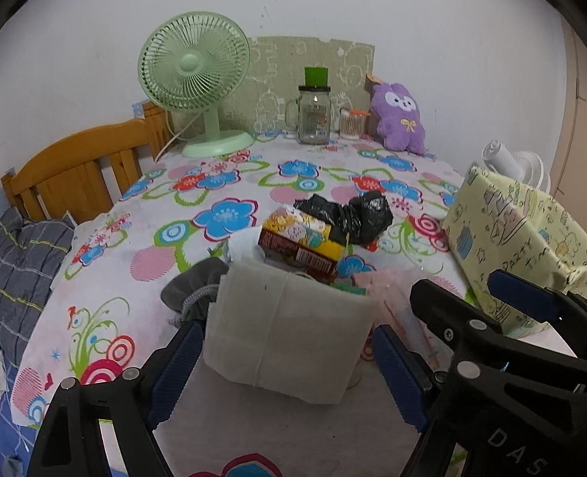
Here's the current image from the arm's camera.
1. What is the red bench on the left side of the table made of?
The bench isn't red; it is brown and looks like wood.
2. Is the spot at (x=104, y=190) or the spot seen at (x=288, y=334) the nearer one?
spot seen at (x=288, y=334)
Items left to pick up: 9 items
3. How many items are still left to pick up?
9 items
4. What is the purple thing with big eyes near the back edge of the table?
A plush toy
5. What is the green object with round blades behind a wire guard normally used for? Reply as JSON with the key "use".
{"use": "blowing air to cool people or a room"}
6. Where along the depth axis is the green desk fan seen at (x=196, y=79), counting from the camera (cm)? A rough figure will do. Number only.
35
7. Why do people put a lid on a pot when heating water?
A lid keeps the heat in, so the water boils sooner.
